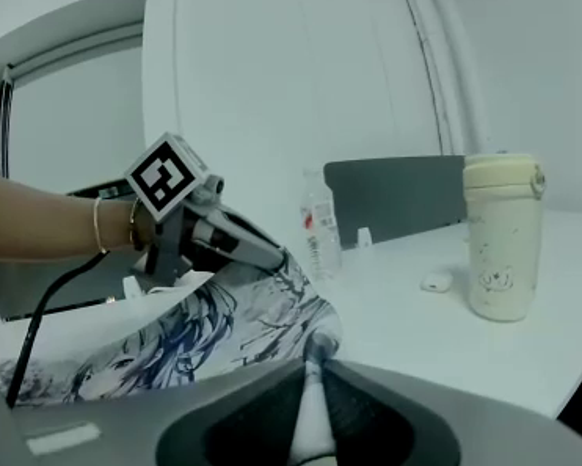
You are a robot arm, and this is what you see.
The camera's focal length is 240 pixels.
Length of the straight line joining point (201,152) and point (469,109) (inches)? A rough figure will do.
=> 42
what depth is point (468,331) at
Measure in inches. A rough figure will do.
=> 8
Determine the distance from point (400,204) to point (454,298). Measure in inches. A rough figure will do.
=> 18
